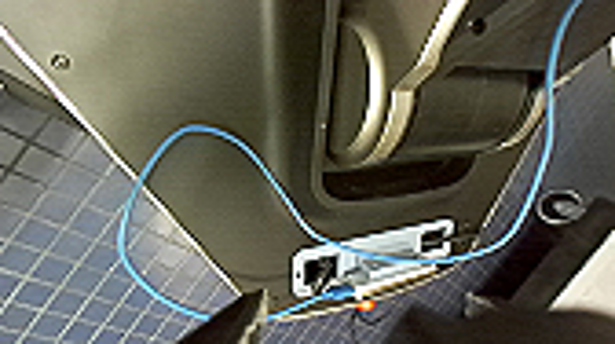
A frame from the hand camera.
which nearer point (309,243) vs point (232,104):
point (232,104)
point (64,60) distance from viewpoint (m):
0.208
point (349,93) distance from viewpoint (m):
0.243
point (104,268) depth from viewpoint (m):
0.580
